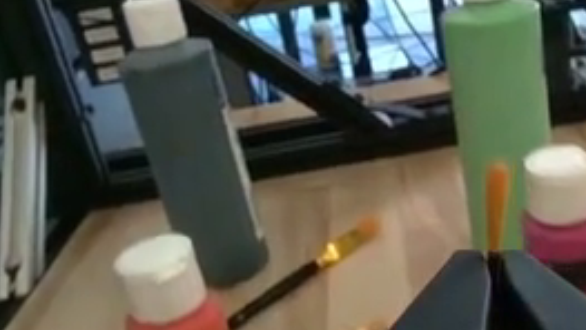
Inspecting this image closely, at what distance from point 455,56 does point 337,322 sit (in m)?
0.15

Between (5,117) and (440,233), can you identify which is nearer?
(440,233)

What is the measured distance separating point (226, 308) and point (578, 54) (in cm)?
31.6

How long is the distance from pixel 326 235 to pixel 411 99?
0.18 m

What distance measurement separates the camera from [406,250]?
41.9 cm

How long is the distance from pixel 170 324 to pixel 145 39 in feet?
0.57

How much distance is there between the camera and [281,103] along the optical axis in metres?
0.67

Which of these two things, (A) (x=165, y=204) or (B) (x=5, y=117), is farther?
(B) (x=5, y=117)

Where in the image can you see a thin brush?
(493, 215)

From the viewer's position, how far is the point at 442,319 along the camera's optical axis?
3.10 inches

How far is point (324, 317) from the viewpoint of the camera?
1.244 feet

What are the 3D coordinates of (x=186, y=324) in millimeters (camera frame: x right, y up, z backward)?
(-36, -56, -267)

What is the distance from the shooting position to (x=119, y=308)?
43.7 cm

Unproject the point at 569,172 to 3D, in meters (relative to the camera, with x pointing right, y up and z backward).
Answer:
(0.101, -0.003, -0.253)

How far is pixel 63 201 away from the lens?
560mm

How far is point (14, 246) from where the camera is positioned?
49.8cm

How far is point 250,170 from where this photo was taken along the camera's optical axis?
1.838ft
